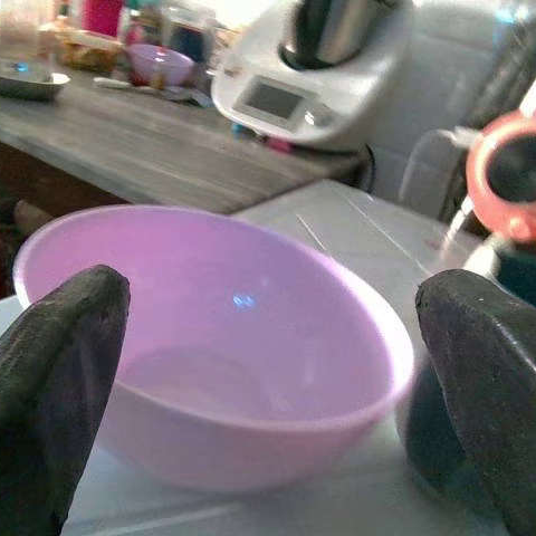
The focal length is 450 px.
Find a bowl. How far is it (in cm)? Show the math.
Pixel: (149, 58)
Edges: (131, 63), (193, 66)
Span in pixels = √((193 − 131)² + (66 − 63)²) = 62 px
True span ≈ 13.0 cm
Depth = focal length × true span / span in pixels = 450 × 13.0 / 62 = 94.4 cm
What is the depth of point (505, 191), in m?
0.549
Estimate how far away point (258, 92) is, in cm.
77.5
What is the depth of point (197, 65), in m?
1.080
